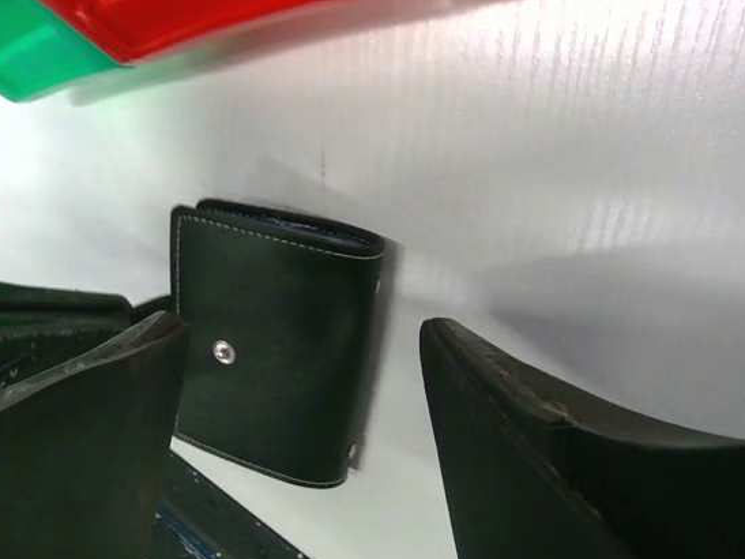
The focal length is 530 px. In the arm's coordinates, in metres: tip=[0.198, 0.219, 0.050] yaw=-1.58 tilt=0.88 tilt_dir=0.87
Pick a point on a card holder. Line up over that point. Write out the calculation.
Card holder: pixel (274, 286)
Going straight down, the gripper lands at: (374, 291)
Offset right in the picture ≈ -0.030 m
Offset up in the picture ≈ -0.002 m
Picture right, in the arm's axes = (cos(yaw), sin(yaw)) = (cos(-1.58), sin(-1.58)) = (-0.009, -1.000)
Picture up, in the arm's axes = (-sin(yaw), cos(yaw)) = (1.000, -0.009)
Move = offset right · picture right + offset up · picture up = -0.030 · (-0.009, -1.000) + (-0.002) · (1.000, -0.009) = (-0.002, 0.030) m
Goal = tip + move = (0.198, 0.219) + (-0.002, 0.030) = (0.196, 0.249) m
Length of the move = √((-0.002)² + 0.030²) = 0.030 m
Already lined up (within 0.02 m)? 0.030 ≥ 0.02, so no
